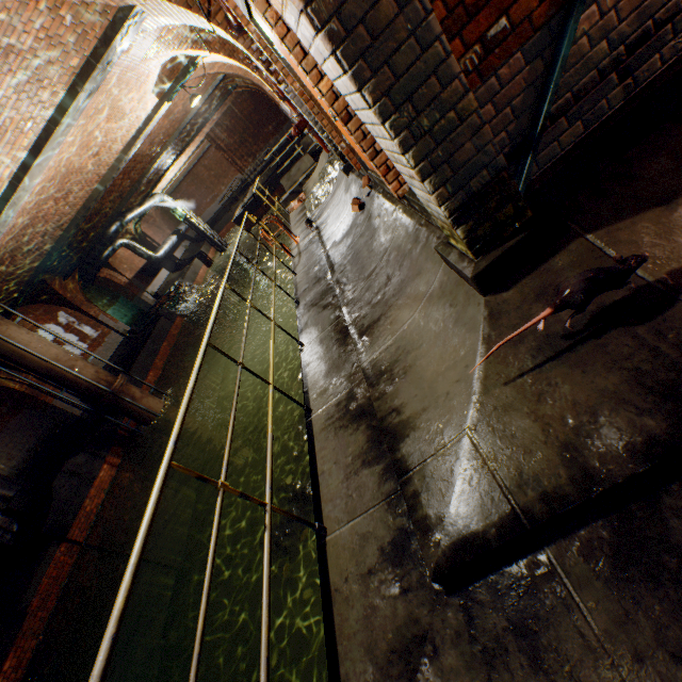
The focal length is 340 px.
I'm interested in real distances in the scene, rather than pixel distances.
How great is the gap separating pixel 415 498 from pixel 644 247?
193cm

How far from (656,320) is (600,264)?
433 millimetres

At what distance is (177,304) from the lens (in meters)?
21.1

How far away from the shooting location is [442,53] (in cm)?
160

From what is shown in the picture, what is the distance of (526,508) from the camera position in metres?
1.66

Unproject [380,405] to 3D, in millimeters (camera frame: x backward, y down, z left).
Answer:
(-2775, 525, -325)

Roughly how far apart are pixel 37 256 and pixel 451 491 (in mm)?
14044

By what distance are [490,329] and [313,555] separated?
9.32 metres

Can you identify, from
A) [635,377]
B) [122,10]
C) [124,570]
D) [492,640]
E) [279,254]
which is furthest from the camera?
[279,254]

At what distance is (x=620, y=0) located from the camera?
68.9 inches

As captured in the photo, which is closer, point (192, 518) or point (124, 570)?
point (124, 570)

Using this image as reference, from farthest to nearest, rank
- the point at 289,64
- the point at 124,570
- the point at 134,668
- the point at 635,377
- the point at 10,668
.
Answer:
the point at 124,570 → the point at 134,668 → the point at 10,668 → the point at 289,64 → the point at 635,377

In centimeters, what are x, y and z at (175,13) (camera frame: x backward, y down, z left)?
(-527, -507, 256)

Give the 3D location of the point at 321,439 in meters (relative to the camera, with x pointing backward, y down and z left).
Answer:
(-3.22, 0.93, 0.19)

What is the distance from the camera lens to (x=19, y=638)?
7609mm

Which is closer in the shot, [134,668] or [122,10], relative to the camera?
[122,10]

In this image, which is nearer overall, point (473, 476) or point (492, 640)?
point (492, 640)

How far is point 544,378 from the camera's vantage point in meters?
1.93

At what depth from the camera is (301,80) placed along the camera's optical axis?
13.9 ft

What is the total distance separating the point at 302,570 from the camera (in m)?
9.20

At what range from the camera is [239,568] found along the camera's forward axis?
34.3 ft

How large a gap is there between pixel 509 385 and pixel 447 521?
86cm

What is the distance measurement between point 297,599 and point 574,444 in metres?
9.62
